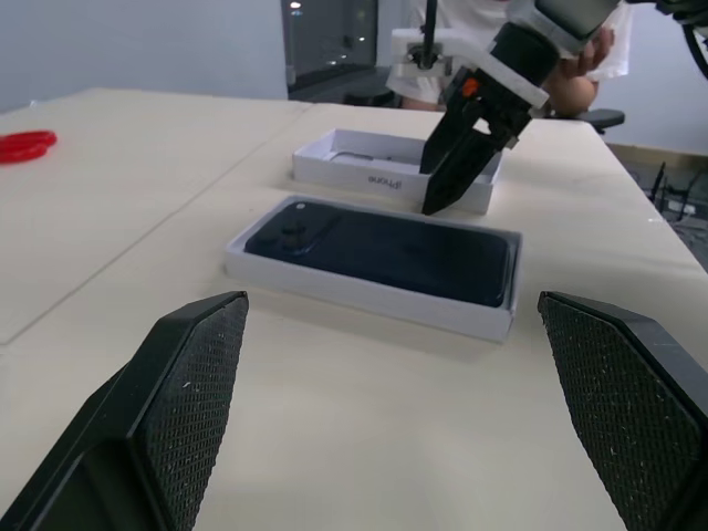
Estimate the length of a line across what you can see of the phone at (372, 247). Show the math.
Real size ≈ 15.9 cm
Endpoints: (262, 227), (510, 273)
Size in the image = √((510 − 262)² + (273 − 227)²) = 252 px
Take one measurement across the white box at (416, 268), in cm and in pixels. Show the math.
Real size ≈ 17.3 cm
Endpoints: (241, 234), (518, 289)
Size in the image = √((518 − 241)² + (289 − 234)²) = 282 px
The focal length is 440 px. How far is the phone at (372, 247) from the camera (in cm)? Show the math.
Distance from the camera = focal length × real size / size in the image = 440 × 15.9 / 252 = 27.8 cm
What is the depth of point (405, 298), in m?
0.236
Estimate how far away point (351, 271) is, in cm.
24.9
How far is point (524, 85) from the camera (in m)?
0.292
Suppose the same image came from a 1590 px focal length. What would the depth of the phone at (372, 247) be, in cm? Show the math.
Distance from the camera = focal length × real size / size in the image = 1590 × 15.9 / 252 = 100.3 cm
